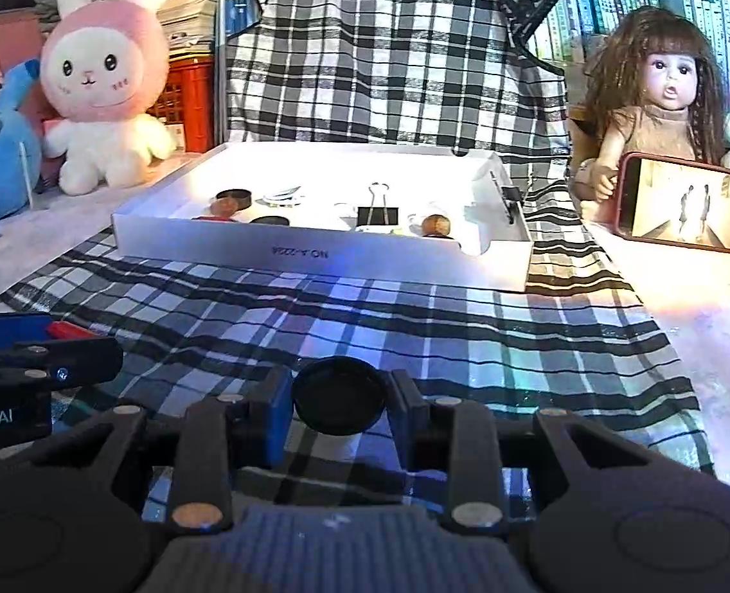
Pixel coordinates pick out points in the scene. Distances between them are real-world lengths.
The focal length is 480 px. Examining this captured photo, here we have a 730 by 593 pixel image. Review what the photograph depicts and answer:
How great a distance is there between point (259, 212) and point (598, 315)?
293mm

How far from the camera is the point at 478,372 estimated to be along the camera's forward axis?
0.236m

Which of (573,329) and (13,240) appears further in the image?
(13,240)

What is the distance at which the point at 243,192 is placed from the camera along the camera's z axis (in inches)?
16.96

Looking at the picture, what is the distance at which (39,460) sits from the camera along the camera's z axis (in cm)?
6.4

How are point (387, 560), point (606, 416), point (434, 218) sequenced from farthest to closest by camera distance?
point (434, 218) → point (606, 416) → point (387, 560)

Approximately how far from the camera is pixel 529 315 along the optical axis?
280 millimetres

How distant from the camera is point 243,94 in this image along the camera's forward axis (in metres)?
0.508

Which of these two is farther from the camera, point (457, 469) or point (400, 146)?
point (400, 146)

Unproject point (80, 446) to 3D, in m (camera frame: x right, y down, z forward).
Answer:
(-0.050, 0.028, 0.072)

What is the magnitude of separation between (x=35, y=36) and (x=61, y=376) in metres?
0.623

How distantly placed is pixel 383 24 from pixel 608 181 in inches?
11.77

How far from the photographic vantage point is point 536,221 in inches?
15.86

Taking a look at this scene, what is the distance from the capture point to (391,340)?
0.258 metres

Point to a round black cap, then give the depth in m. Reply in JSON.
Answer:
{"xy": [340, 395], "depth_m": 0.143}

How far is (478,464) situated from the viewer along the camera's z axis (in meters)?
0.073

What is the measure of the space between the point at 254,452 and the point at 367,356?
15.1 centimetres

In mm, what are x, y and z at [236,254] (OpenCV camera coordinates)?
(-88, -29, 319)
